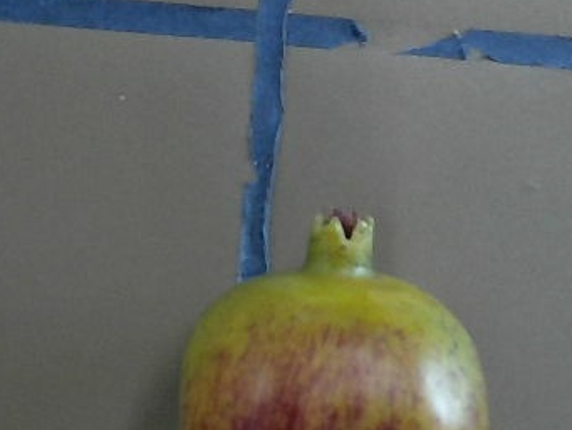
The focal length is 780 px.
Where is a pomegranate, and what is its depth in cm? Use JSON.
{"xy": [334, 407], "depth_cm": 15.3}
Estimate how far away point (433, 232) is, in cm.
23.2
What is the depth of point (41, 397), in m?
0.220
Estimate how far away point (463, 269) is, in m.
0.231
